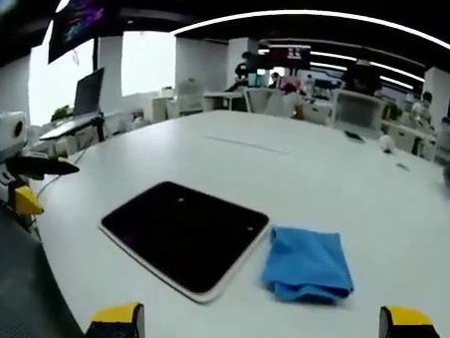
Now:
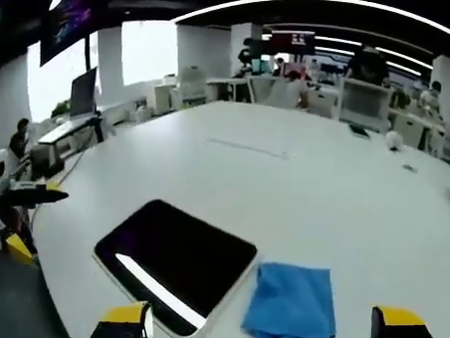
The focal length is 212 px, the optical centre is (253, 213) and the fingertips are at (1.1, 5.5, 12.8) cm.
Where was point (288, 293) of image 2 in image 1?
[302, 251]
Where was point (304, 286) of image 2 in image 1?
[318, 246]
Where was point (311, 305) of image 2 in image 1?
[326, 260]
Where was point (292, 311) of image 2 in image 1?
[309, 265]
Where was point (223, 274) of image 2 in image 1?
[237, 238]
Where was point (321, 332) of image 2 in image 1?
[340, 281]
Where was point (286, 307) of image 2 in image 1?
[302, 262]
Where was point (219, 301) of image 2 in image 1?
[234, 261]
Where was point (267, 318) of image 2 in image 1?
[285, 271]
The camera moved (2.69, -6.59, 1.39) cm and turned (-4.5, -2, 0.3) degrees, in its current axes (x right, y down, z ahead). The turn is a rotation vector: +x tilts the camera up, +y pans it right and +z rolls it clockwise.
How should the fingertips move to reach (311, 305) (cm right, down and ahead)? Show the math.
Match in image 1: (326, 260)
Lens distortion: too large to triangulate
Depth by eye ≈ 21.1 cm
Right of the camera ≈ 6.3 cm
Down from the camera ≈ 10.1 cm
Offset = (right, down, depth) - fingertips = (6.3, 10.1, 21.1) - (1.1, 5.5, 12.8) = (5.2, 4.6, 8.3) cm
If I closed now, would that point be between the fingertips? no
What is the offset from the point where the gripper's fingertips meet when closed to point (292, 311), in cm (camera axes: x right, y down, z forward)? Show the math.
Match in image 1: (309, 265)
Lens distortion: too large to triangulate
Depth by eye ≈ 20.6 cm
Right of the camera ≈ 4.1 cm
Down from the camera ≈ 10.5 cm
Offset = (right, down, depth) - fingertips = (4.1, 10.5, 20.6) - (1.1, 5.5, 12.8) = (3.0, 5.0, 7.8) cm
If I closed now, would that point be between the fingertips? no
